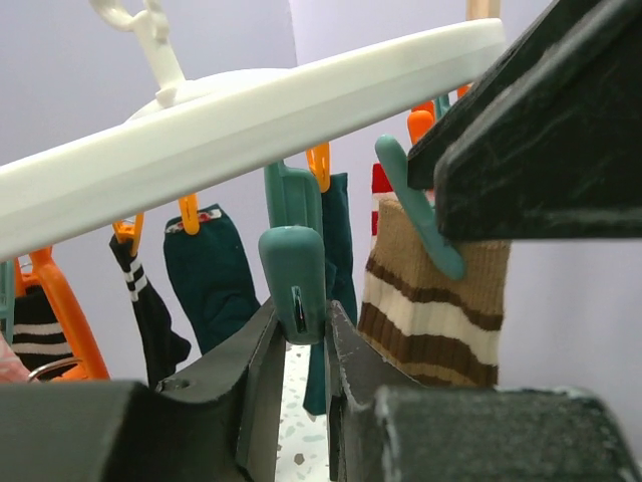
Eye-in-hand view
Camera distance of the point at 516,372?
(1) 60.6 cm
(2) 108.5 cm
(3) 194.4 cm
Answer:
(1)
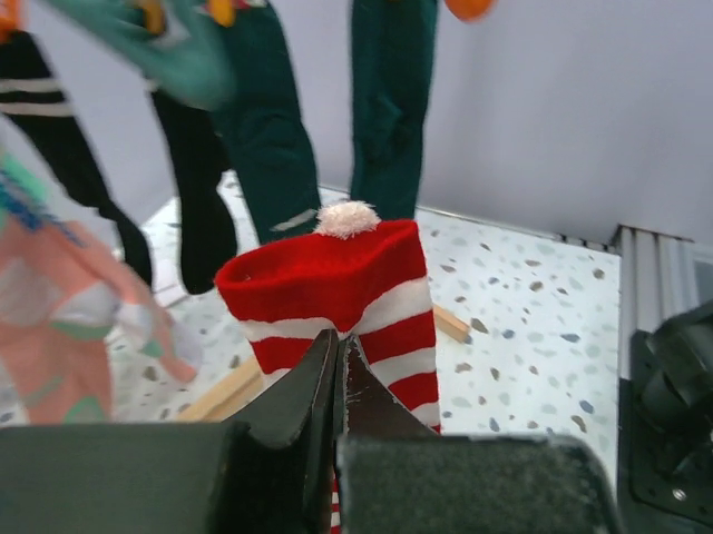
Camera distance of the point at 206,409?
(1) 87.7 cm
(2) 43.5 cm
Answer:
(2)
